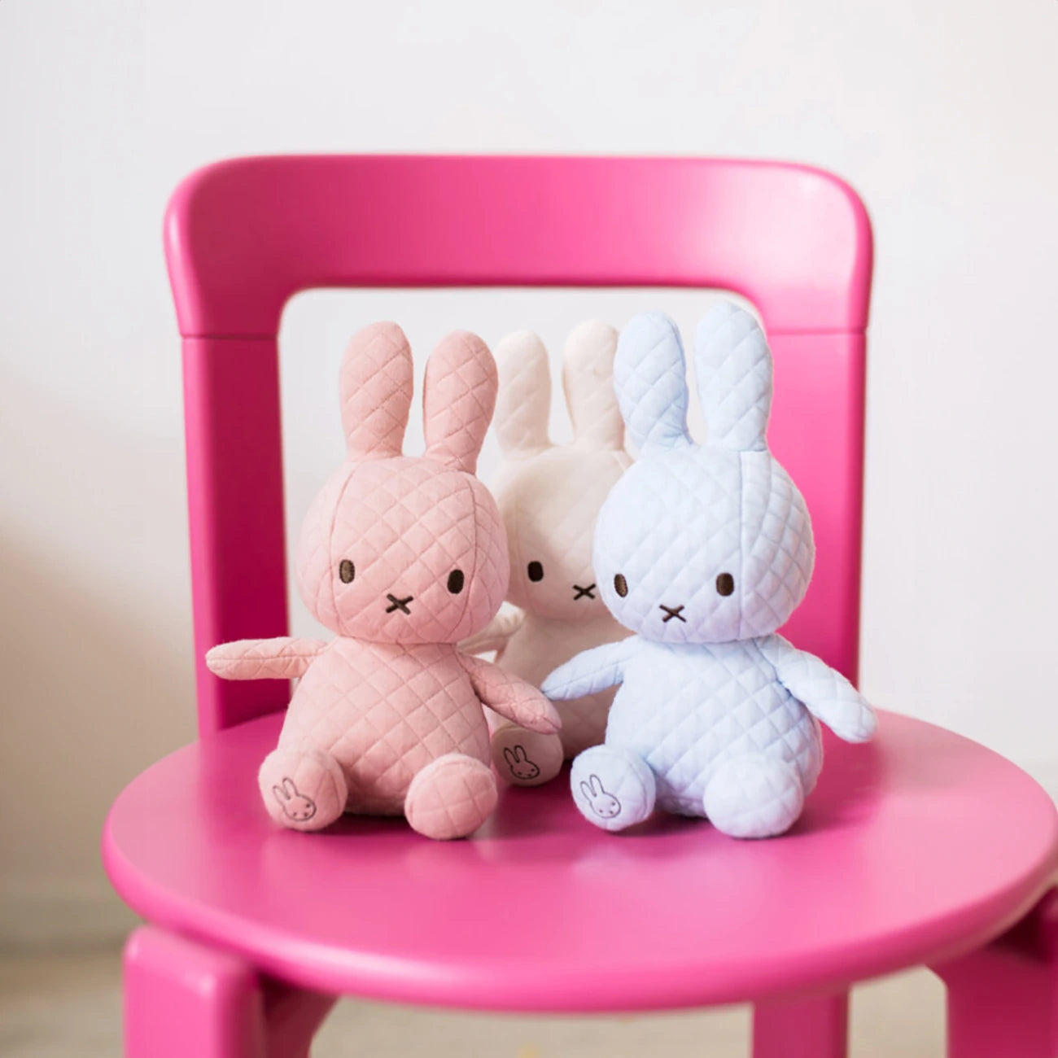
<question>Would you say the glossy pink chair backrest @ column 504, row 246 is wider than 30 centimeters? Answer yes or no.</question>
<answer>yes</answer>
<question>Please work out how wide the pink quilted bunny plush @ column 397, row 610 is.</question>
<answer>around 12.0 centimeters</answer>
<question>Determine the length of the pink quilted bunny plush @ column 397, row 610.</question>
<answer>around 21.0 centimeters</answer>
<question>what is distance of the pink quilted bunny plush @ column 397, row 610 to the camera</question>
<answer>around 83.7 centimeters</answer>
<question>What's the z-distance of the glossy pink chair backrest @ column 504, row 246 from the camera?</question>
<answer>around 104.4 centimeters</answer>
